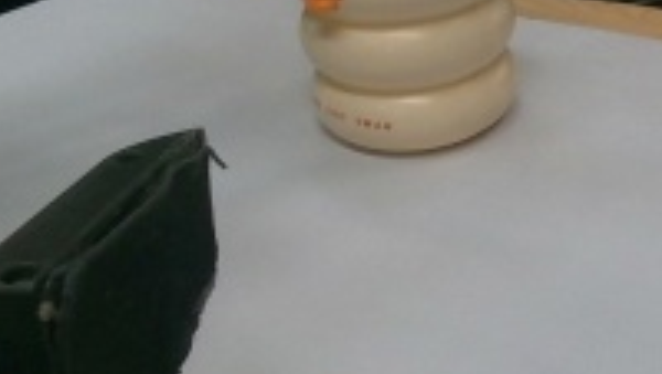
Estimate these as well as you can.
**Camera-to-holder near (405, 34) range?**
0.298 m

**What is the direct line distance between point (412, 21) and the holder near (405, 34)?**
0.006 m

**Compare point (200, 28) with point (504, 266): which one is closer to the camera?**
Point (504, 266)

